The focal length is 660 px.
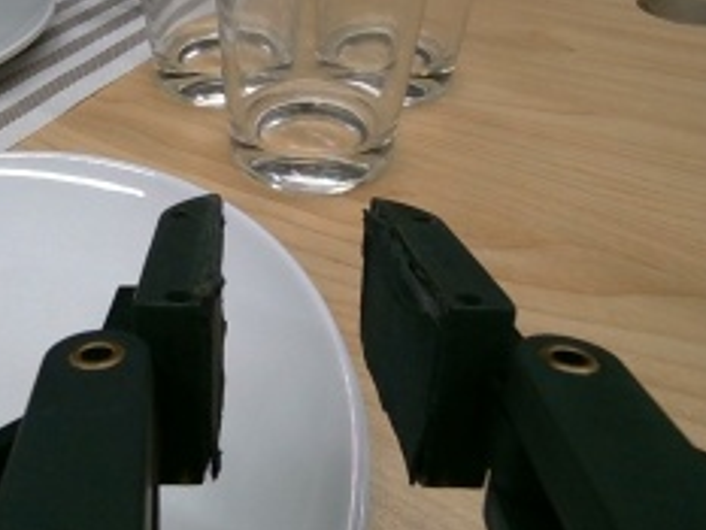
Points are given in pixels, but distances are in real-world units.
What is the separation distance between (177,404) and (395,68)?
0.545 ft

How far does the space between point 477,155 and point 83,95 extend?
17.3cm

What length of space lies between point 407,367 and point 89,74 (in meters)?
0.27

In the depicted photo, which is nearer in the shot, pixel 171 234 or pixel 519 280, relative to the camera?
pixel 171 234

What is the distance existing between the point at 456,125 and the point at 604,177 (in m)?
0.06

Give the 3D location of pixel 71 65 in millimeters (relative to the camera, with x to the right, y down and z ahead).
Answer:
(-138, -99, 302)

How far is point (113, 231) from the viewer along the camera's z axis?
0.637 feet

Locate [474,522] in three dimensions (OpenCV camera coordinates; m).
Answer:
(0.026, 0.057, 0.156)

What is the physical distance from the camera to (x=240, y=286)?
0.584 feet

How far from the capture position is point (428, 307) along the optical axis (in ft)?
0.26

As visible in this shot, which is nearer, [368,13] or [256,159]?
[368,13]

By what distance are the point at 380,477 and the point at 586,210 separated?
13.4 centimetres

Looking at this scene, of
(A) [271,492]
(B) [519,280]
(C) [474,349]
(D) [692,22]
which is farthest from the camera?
(D) [692,22]

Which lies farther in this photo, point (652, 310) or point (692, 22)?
point (692, 22)

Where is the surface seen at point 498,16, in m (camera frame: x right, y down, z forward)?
(0.079, -0.138, 0.376)

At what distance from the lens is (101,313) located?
7.08 inches

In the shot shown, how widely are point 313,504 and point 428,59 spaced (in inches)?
8.15

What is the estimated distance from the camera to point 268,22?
0.638ft

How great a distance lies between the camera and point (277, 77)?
0.21 meters

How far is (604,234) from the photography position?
0.24 metres

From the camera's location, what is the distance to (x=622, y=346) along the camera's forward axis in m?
0.20

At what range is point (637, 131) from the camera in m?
0.29

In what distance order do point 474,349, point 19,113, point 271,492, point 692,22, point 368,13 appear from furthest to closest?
point 692,22, point 19,113, point 368,13, point 271,492, point 474,349
